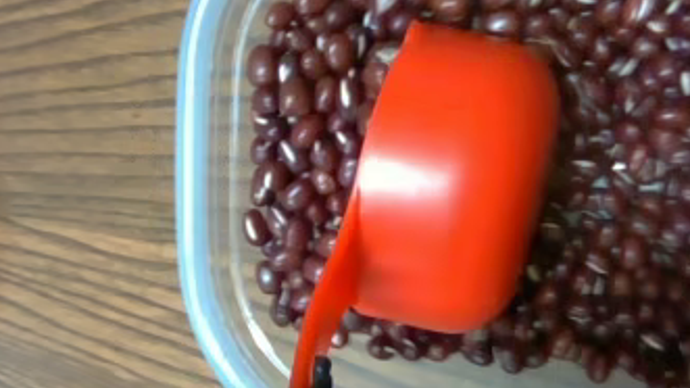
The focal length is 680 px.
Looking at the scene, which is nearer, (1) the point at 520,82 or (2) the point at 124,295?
(1) the point at 520,82

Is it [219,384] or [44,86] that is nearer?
[219,384]

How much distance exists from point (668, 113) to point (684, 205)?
20mm

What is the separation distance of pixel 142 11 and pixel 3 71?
0.258 feet

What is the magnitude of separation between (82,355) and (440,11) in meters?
0.20

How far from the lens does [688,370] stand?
14.5 centimetres

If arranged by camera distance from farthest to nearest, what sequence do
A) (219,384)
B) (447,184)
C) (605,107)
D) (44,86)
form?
1. (44,86)
2. (219,384)
3. (605,107)
4. (447,184)

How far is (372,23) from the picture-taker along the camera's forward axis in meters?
0.15

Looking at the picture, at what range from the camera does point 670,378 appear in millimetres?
147

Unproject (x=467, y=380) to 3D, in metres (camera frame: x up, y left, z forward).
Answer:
(-0.053, -0.035, 0.194)

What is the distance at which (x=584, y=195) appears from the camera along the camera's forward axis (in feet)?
0.50

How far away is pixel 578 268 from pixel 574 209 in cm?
1.3

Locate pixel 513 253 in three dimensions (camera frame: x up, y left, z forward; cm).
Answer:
(-1.2, -3.3, 13.3)

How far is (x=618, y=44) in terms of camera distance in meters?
0.14

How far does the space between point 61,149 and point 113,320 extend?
0.07m

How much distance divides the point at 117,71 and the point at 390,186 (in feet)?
0.51

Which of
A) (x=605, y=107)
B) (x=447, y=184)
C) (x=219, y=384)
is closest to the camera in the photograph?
(x=447, y=184)

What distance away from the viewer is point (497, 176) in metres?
0.12

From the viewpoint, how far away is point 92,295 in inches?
10.12

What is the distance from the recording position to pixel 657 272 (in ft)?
0.49

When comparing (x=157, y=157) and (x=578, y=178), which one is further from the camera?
(x=157, y=157)

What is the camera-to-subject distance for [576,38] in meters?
0.14

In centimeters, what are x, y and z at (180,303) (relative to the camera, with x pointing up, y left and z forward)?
(-3.9, 5.9, 23.8)
